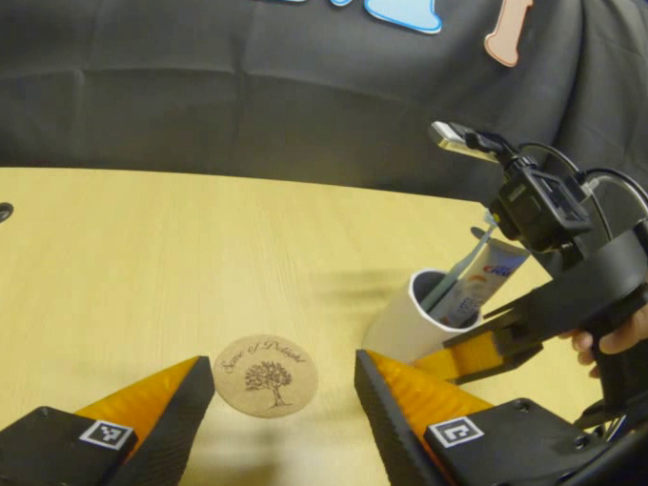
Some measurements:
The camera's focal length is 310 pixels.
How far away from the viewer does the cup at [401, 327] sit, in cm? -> 30.1
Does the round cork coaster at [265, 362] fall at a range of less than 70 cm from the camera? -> yes
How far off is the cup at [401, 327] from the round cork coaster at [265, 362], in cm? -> 14.6
